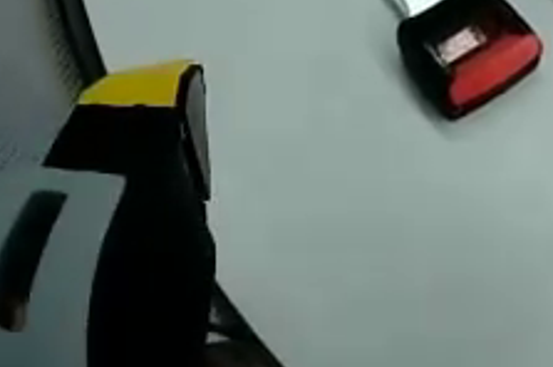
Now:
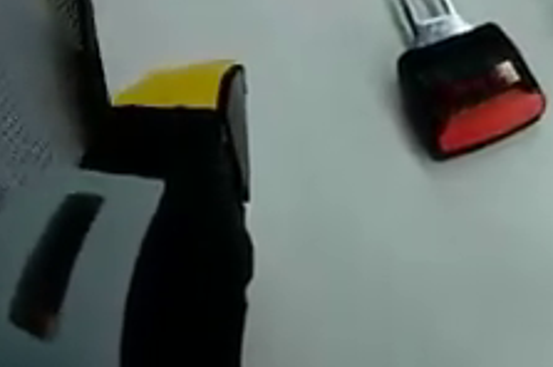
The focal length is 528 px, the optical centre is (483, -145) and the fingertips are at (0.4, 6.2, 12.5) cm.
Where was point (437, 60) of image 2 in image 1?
[434, 25]
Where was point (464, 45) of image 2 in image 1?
[456, 6]
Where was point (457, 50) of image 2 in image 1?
[450, 12]
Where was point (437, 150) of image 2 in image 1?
[448, 107]
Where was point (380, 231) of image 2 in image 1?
[409, 194]
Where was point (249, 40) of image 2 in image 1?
[252, 39]
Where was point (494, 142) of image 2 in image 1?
[500, 92]
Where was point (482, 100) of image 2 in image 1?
[482, 54]
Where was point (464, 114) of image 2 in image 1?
[467, 70]
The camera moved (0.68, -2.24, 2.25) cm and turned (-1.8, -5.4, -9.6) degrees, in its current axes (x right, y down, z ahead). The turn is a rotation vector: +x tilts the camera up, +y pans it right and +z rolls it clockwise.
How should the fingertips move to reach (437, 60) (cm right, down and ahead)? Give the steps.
In image 1: (434, 25)
Lens distortion: too large to triangulate
Depth by eye ≈ 20.6 cm
Right of the camera ≈ -1.9 cm
Down from the camera ≈ 8.5 cm
From the fingertips = (right, down, depth) - fingertips = (-1.9, 8.5, 20.6) - (0.4, 6.2, 12.5) = (-2.3, 2.3, 8.1) cm
Is that point where the fingertips would close? no
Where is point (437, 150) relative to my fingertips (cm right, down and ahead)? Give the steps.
In image 1: (448, 107)
Lens distortion: too large to triangulate
Depth by eye ≈ 19.1 cm
Right of the camera ≈ -1.9 cm
Down from the camera ≈ 12.0 cm
From the fingertips = (right, down, depth) - fingertips = (-1.9, 12.0, 19.1) - (0.4, 6.2, 12.5) = (-2.3, 5.8, 6.6) cm
Is that point where the fingertips would close? no
